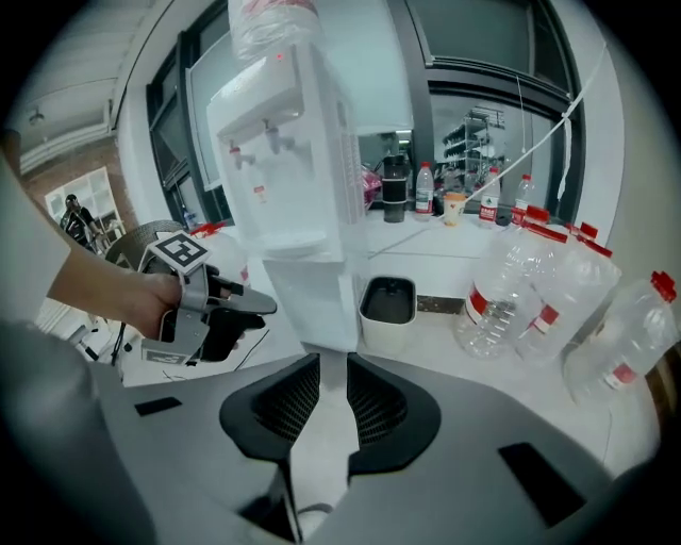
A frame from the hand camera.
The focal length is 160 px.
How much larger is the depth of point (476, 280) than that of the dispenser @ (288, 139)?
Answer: approx. 18.5 centimetres
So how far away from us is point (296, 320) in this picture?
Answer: approx. 61.5 centimetres
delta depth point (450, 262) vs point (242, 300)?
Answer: approx. 32.6 centimetres
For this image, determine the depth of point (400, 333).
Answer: approx. 45.8 centimetres
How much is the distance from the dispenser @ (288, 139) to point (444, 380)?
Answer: approx. 39.5 centimetres
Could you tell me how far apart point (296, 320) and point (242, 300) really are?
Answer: approx. 43.2 centimetres
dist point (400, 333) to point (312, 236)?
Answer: approx. 37.9 centimetres
